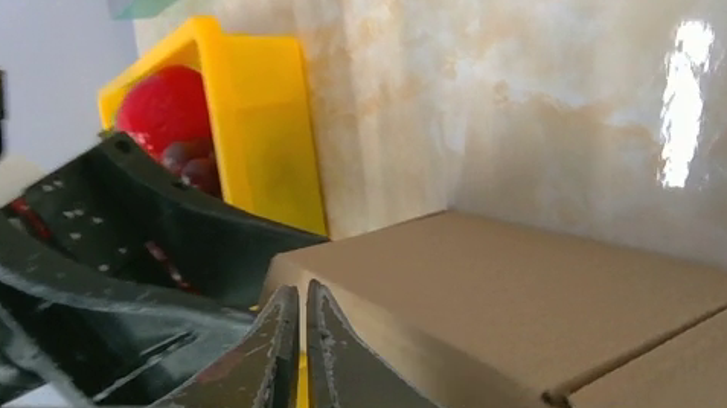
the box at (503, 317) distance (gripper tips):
49 millimeters
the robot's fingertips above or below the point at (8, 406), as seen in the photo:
above
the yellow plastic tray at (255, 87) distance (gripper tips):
196 millimeters
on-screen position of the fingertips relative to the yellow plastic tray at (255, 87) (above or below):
below
